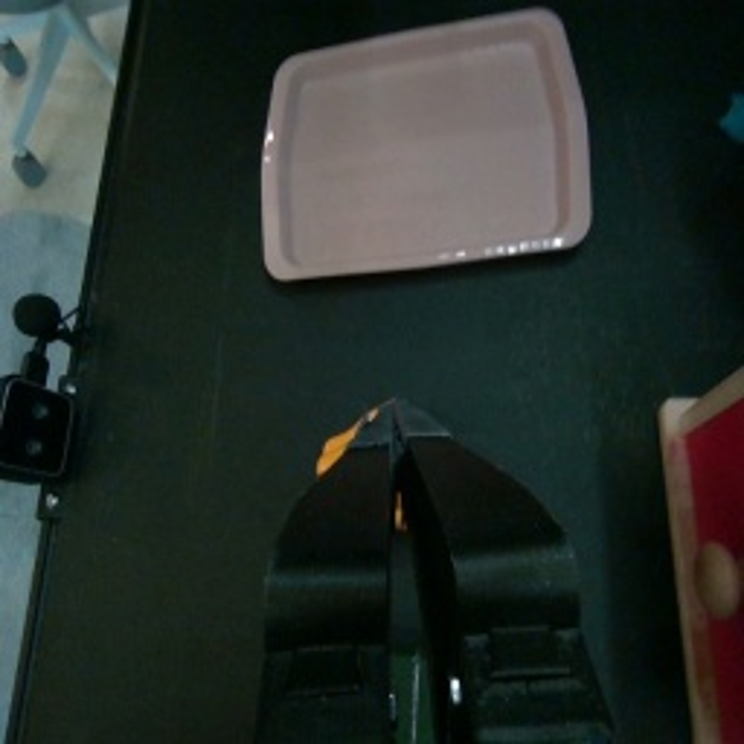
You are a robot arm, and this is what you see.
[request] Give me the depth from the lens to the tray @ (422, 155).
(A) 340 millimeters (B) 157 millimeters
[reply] A
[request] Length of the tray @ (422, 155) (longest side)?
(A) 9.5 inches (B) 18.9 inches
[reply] A
